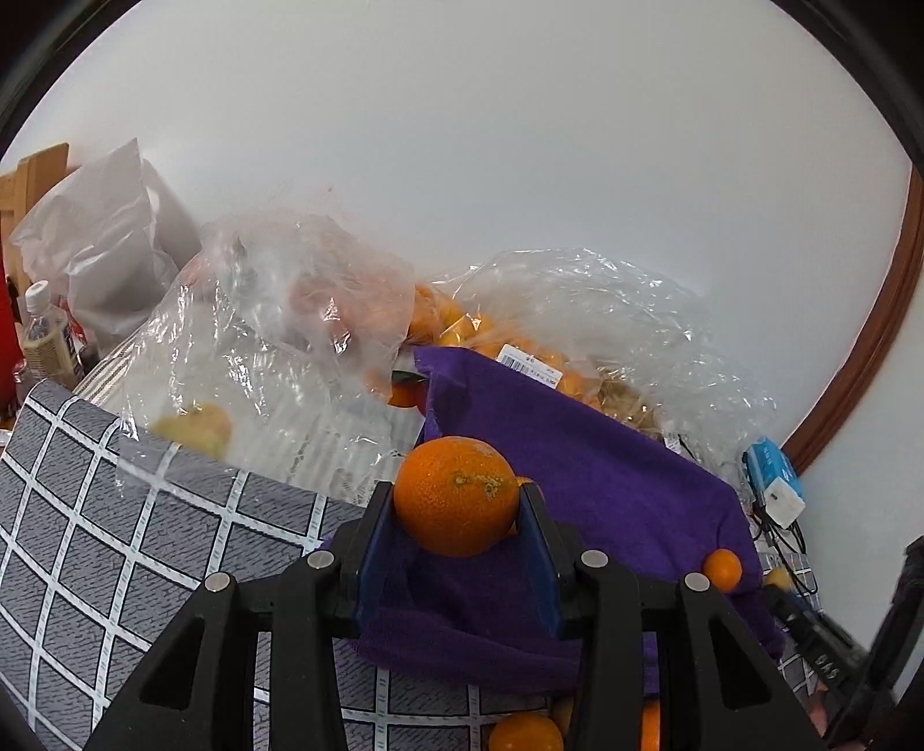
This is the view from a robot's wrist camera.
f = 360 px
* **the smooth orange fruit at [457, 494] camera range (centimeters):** 10.0
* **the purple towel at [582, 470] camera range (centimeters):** 26.8
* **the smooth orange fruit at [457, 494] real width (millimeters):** 39
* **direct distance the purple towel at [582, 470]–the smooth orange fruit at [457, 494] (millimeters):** 198
